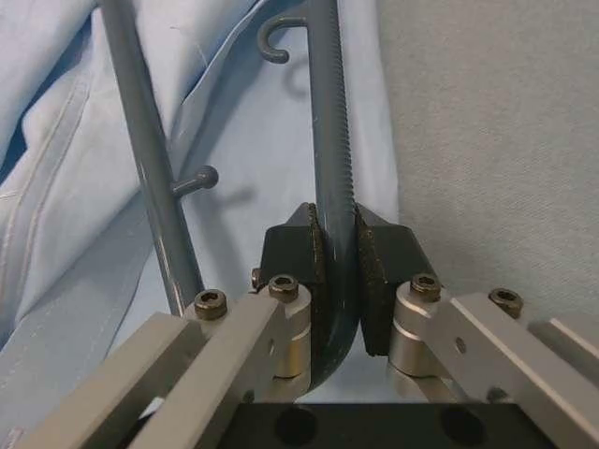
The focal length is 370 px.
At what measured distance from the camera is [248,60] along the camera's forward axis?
182 mm

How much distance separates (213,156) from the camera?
0.595 ft
